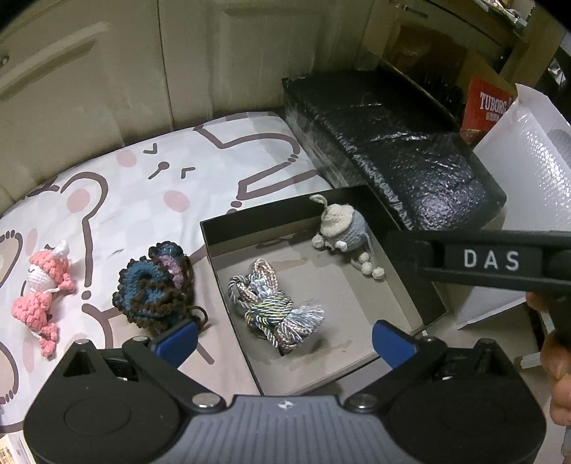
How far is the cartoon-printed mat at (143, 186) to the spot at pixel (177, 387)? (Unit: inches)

Approximately 12 in.

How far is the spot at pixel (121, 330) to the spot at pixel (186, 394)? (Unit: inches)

Approximately 8 in.

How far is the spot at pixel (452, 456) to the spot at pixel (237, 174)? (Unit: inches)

Approximately 13 in.

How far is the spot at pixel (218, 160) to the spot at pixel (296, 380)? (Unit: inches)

Approximately 11 in.

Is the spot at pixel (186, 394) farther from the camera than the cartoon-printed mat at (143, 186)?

No.

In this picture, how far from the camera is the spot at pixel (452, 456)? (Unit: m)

Approximately 0.03 m.

